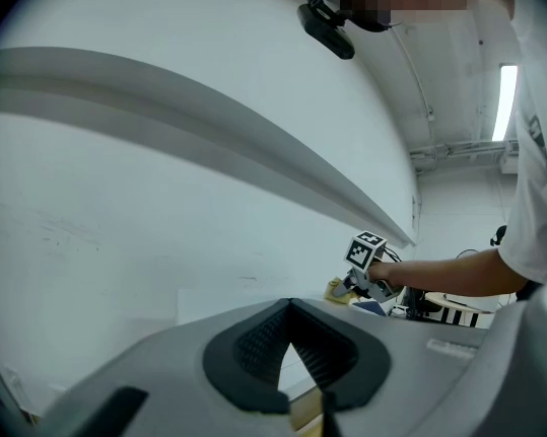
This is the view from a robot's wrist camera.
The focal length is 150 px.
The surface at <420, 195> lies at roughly 225.3 cm from the camera.
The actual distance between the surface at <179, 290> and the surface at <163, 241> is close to 15.8 cm.
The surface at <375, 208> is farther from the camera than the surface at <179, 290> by 50.9 cm.
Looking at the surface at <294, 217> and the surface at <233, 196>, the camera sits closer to the surface at <233, 196>.
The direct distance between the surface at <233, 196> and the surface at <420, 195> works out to 349.7 cm.
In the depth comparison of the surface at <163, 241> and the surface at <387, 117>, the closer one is the surface at <163, 241>.
